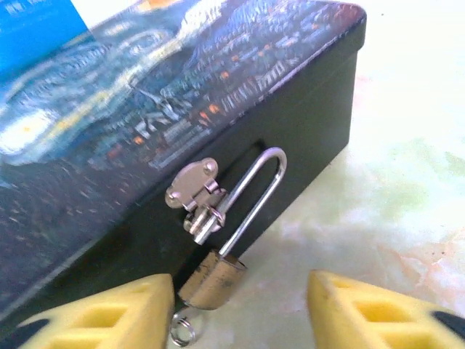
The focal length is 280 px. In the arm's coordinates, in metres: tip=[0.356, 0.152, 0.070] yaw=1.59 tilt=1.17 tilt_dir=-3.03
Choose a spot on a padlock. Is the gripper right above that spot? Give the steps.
Padlock: pixel (211, 280)
Going straight down, the gripper lands at: (268, 329)
Gap right in the image ≈ -0.020 m
Gap up in the image ≈ 0.015 m
Image right, in the arm's axes = (cos(yaw), sin(yaw)) = (cos(1.59), sin(1.59)) = (-0.019, 1.000)
Image up, in the arm's axes = (-sin(yaw), cos(yaw)) = (-1.000, -0.019)
Move = gap right · image right + gap up · image up = -0.020 · (-0.019, 1.000) + 0.015 · (-1.000, -0.019) = (-0.015, -0.020) m
Target = tip + move = (0.356, 0.152) + (-0.015, -0.020) = (0.341, 0.132) m
Length of the move = √((-0.015)² + (-0.020)²) = 0.025 m
Lined up (within 0.02 m)? 0.025 ≥ 0.02, so no
